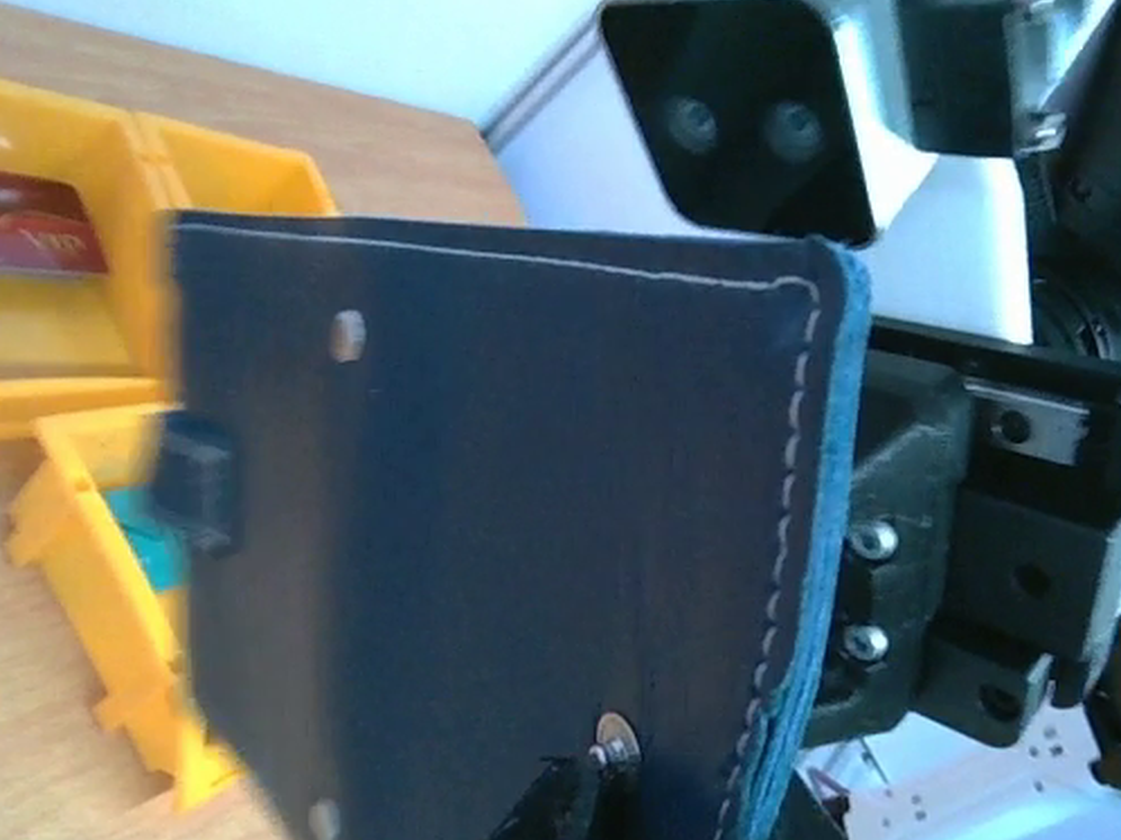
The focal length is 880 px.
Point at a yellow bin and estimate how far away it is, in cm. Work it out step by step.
Location: (100, 449)
Edges: (74, 414), (144, 763)
Size in the image = sqrt((144 - 74)^2 + (763 - 414)^2) = 356 px
Real size ≈ 16.4 cm
Distance from the camera = focal length * real size / size in the image = 880 * 16.4 / 356 = 40.5 cm
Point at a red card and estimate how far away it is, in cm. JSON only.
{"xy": [25, 224], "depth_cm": 47.8}
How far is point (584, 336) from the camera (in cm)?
9.9
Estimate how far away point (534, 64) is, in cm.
92.6
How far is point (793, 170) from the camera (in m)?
0.129
